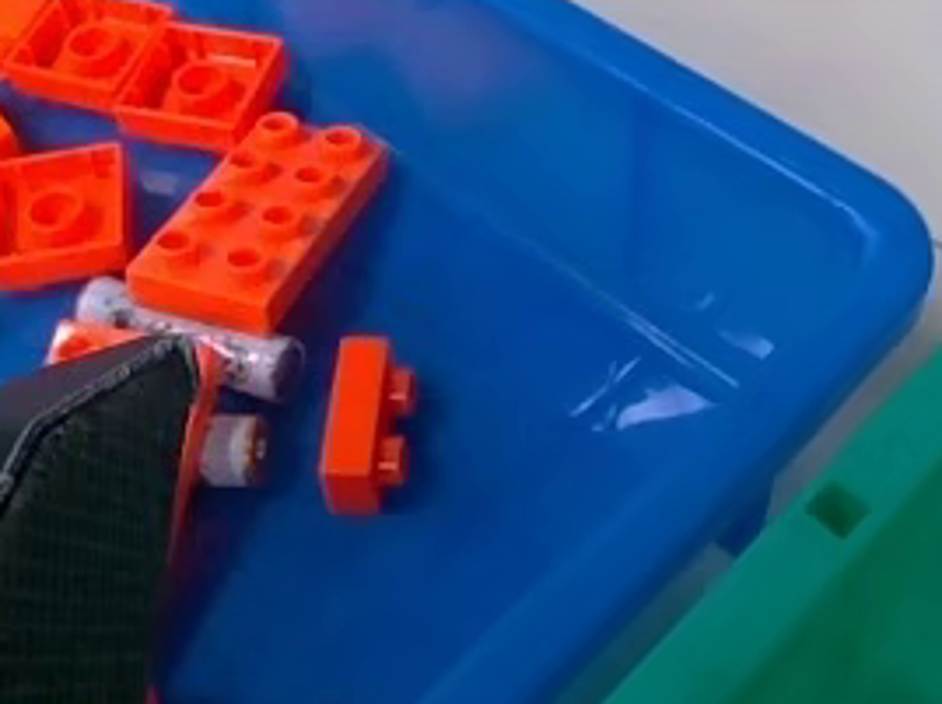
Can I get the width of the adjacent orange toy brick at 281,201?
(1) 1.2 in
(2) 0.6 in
(1)
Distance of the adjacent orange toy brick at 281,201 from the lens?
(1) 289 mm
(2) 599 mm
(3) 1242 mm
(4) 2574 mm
(1)
